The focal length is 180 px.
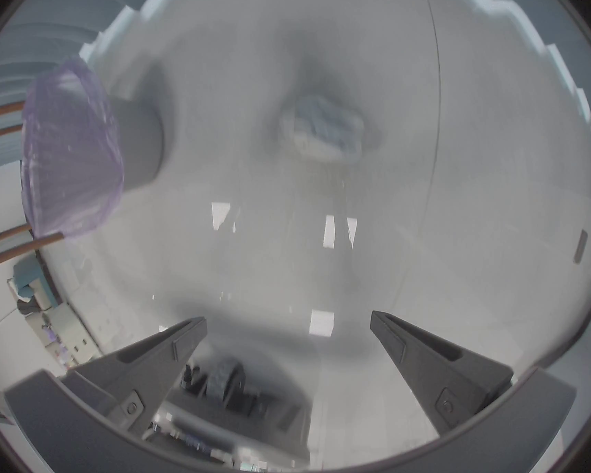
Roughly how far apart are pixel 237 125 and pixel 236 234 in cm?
17.9

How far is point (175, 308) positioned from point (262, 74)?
1.898ft

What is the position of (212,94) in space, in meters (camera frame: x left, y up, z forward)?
(0.129, 0.224, 0.217)

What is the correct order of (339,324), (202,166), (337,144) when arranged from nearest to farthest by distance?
(337,144)
(202,166)
(339,324)

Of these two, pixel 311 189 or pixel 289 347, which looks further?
pixel 289 347

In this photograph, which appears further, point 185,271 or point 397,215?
point 185,271

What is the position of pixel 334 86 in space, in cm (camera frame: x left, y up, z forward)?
(-5.2, 19.7, 19.0)

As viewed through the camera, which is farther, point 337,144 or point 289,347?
point 289,347

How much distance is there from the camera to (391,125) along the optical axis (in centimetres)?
19.6

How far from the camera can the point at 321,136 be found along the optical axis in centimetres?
22.0

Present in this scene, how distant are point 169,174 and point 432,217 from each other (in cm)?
46.1

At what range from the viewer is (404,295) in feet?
0.946

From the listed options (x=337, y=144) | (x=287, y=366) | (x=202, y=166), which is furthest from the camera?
(x=287, y=366)

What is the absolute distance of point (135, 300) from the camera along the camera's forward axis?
1.576ft

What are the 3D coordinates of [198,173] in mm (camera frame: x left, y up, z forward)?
(166, 107, 273)

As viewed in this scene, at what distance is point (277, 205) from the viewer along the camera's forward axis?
0.269 meters

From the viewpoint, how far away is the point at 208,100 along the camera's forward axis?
8.74 inches

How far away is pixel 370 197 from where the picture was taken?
239 mm

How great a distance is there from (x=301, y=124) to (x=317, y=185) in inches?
3.51

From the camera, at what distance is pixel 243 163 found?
25.3 centimetres

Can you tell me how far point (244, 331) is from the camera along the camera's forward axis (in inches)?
15.70

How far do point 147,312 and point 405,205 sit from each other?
31.00 inches

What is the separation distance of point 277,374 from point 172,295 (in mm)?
380
